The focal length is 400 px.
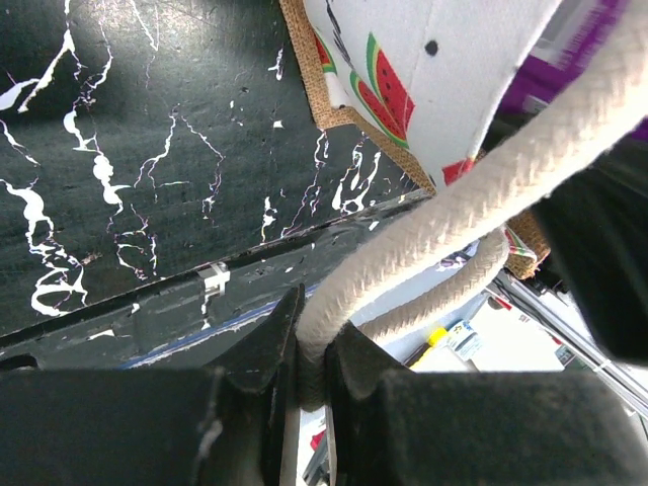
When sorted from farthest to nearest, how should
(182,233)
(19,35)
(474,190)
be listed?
(182,233)
(19,35)
(474,190)

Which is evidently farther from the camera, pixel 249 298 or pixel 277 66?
pixel 249 298

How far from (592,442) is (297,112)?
0.742 feet

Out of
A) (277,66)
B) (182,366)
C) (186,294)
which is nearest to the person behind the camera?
(277,66)

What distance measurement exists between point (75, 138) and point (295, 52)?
0.114 metres

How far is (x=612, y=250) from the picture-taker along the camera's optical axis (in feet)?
0.359

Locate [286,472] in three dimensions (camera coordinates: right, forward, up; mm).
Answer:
(-6, 76, -43)

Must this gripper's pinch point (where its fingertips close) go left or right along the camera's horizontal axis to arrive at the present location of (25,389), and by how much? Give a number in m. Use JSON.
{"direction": "left", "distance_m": 0.023}

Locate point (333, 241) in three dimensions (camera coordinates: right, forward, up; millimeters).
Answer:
(15, 359, 4)

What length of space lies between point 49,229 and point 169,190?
0.196 feet

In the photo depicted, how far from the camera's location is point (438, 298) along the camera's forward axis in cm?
12.9

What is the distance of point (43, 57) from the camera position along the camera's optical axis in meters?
0.145

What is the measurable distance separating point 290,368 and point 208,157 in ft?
0.545

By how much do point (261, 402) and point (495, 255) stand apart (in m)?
0.101

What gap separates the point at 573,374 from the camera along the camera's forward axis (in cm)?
3.6

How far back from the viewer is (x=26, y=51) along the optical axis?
0.141 meters

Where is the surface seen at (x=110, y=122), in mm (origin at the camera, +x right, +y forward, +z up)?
(-91, 174, 55)

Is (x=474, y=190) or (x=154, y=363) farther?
(x=154, y=363)

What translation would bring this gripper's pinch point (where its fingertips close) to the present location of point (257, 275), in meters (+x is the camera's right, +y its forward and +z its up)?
(-0.046, 0.174, -0.006)

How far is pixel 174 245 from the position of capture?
24.4 centimetres

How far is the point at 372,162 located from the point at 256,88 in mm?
129

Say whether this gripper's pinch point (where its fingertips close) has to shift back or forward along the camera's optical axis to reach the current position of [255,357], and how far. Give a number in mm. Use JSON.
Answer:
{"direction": "back", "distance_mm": 68}

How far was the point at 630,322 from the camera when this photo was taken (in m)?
0.110

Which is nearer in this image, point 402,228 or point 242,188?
point 402,228

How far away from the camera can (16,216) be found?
0.176 metres

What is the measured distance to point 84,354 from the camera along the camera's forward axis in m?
0.264

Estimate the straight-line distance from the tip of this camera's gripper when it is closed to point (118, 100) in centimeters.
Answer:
11.9
